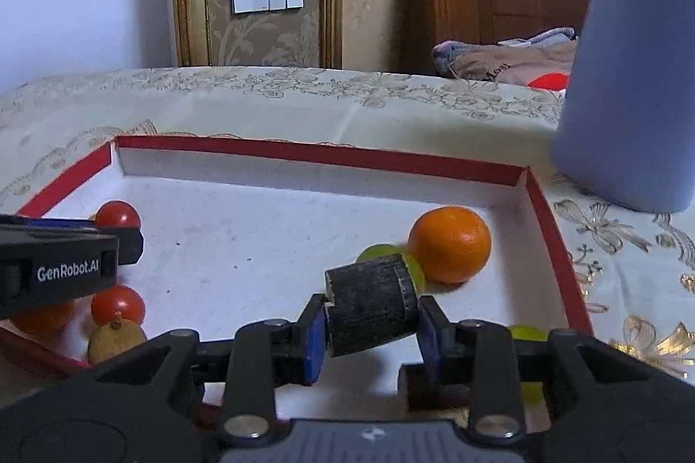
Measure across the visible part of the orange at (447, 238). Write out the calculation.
Real span ≈ 4.0 cm
Endpoints: (429, 211), (473, 275)
Span in pixels = √((473 − 429)² + (275 − 211)²) = 78 px
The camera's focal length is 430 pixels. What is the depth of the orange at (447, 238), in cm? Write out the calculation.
Depth = focal length × real span ÷ span in pixels = 430 × 4.0 ÷ 78 = 22.1 cm
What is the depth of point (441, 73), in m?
1.083
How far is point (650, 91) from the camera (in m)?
0.269
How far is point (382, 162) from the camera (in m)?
0.285
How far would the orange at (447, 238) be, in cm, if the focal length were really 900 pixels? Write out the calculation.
Depth = focal length × real span ÷ span in pixels = 900 × 4.0 ÷ 78 = 46.2 cm
